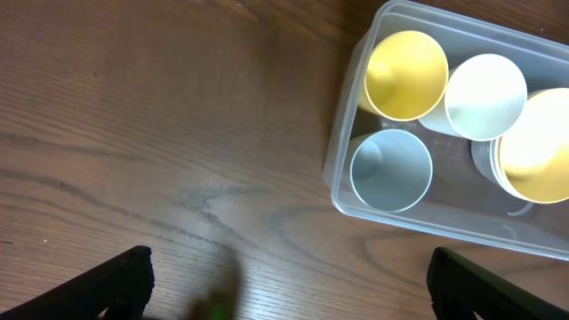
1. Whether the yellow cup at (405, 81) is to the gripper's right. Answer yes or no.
Yes.
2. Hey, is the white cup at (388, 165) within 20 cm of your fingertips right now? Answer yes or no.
No.
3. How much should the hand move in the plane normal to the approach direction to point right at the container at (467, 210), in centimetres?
22.9 cm right, then 14.5 cm down.
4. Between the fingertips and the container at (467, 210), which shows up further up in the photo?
The container at (467, 210).
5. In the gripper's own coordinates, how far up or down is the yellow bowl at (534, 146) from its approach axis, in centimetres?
6.0 cm down.
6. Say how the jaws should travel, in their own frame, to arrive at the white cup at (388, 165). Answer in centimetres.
11.4 cm right, then 7.6 cm down, then 21.7 cm forward.
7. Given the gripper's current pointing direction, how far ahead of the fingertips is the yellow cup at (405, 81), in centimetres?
23.8 cm.
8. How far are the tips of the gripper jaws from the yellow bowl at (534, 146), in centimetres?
37.9 cm.
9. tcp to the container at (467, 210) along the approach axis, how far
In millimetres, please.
229 mm.
